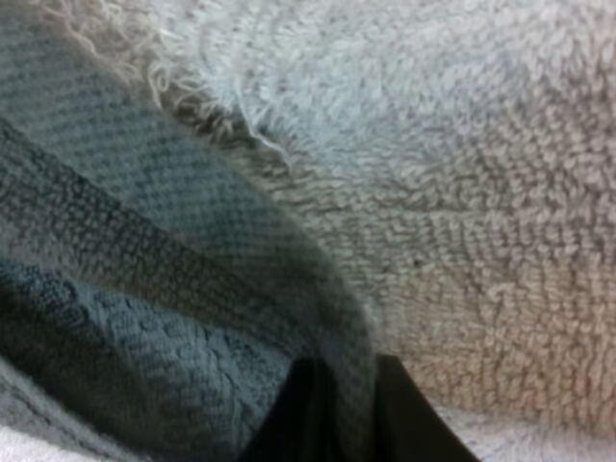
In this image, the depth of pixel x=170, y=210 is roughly 124 mm.
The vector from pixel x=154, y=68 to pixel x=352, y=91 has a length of 36 mm.
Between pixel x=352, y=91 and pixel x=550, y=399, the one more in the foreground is pixel x=352, y=91.
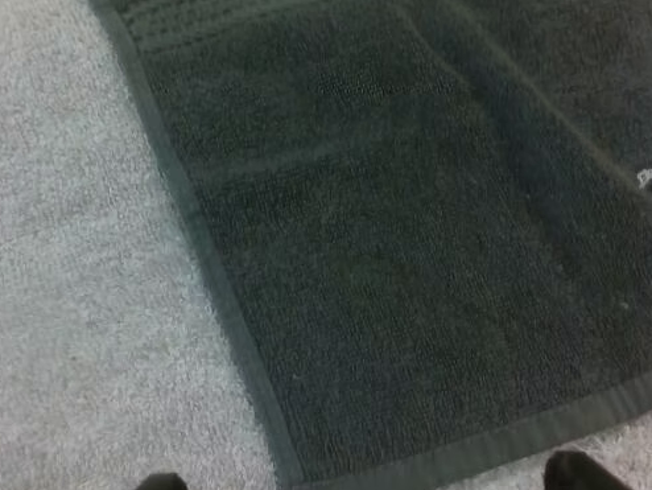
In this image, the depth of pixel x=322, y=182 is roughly 291 mm.
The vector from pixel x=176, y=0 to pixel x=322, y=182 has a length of 92 mm.
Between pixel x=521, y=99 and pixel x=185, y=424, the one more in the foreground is pixel x=185, y=424.
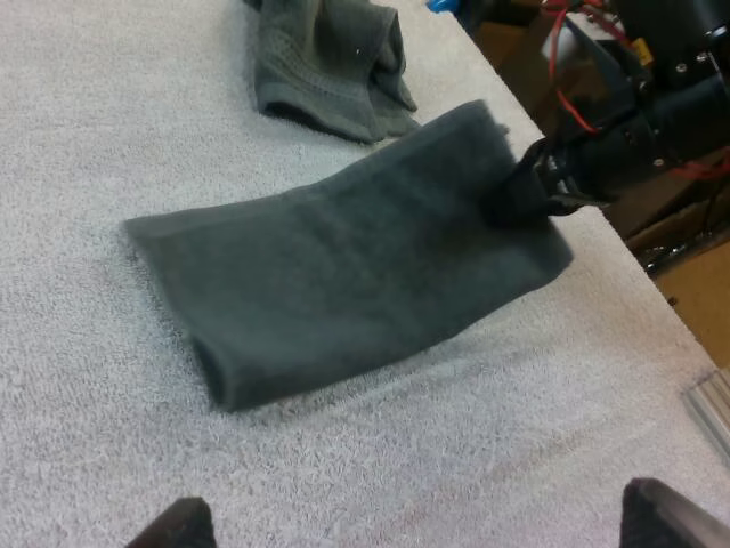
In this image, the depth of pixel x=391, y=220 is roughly 516 mm.
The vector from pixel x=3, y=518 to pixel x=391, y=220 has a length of 308 mm.
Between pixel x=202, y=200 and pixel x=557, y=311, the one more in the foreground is pixel x=202, y=200.
